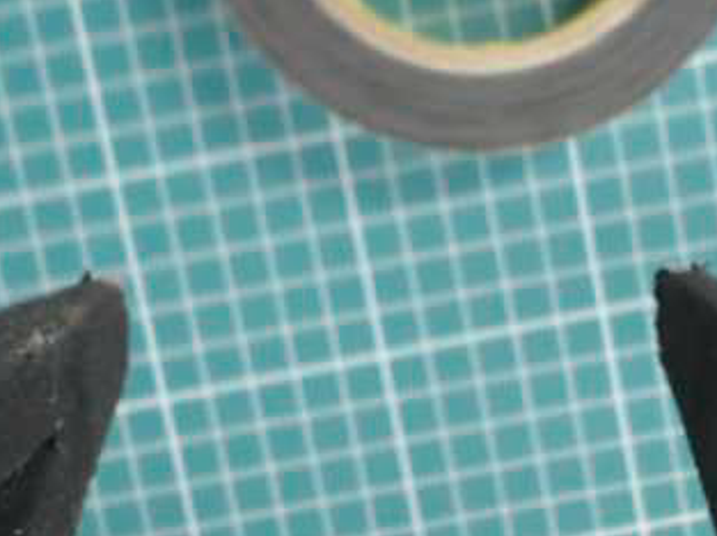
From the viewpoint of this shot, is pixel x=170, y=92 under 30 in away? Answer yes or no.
Yes

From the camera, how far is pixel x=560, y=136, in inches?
Approximately 11.6 in

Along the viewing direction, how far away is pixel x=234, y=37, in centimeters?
Approximately 31.9 cm

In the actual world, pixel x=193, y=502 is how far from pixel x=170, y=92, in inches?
Approximately 3.6 in

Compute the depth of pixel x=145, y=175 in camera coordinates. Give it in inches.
Approximately 12.8 in

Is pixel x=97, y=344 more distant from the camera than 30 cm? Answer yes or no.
No

